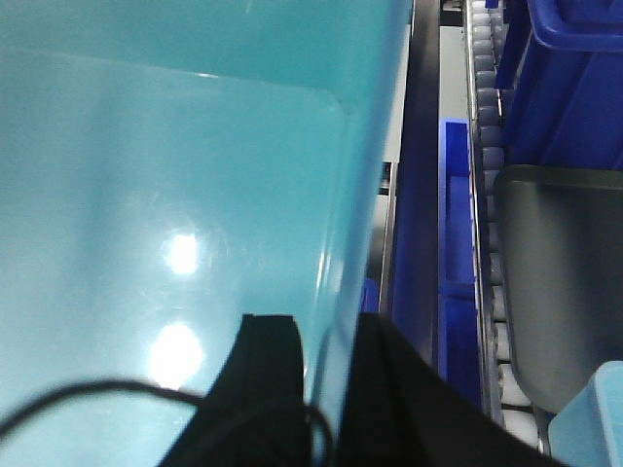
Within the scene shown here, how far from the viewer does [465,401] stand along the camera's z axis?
8.0 cm

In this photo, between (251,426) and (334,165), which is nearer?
(251,426)

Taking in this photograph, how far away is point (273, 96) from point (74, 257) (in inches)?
4.68

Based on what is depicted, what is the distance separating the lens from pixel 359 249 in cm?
11.6

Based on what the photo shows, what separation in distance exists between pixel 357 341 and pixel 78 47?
21.7 centimetres

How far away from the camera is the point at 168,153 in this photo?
0.710 feet

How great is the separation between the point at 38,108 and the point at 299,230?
13.8 cm

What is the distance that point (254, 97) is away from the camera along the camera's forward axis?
0.769 feet

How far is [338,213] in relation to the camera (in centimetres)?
24.2

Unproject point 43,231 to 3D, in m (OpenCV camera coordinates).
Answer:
(-0.119, 0.006, 0.215)

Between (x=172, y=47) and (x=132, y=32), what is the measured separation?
0.063 feet

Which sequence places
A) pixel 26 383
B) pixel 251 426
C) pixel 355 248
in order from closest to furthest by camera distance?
1. pixel 251 426
2. pixel 355 248
3. pixel 26 383

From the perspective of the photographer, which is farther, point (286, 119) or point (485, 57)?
point (485, 57)

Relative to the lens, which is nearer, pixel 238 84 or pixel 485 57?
pixel 238 84

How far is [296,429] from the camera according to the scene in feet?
0.256

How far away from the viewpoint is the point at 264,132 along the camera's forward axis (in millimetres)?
223

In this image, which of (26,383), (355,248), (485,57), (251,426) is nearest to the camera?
(251,426)

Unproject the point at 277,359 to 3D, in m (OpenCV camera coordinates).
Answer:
(-0.006, 0.028, 0.093)

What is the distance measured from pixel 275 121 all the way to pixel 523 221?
1.138 ft

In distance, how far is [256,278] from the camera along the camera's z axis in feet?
0.694

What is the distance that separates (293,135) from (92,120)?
0.307 feet

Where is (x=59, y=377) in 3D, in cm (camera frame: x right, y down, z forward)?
(-11.0, 7.0, 21.0)

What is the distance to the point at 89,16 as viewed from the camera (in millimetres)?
230
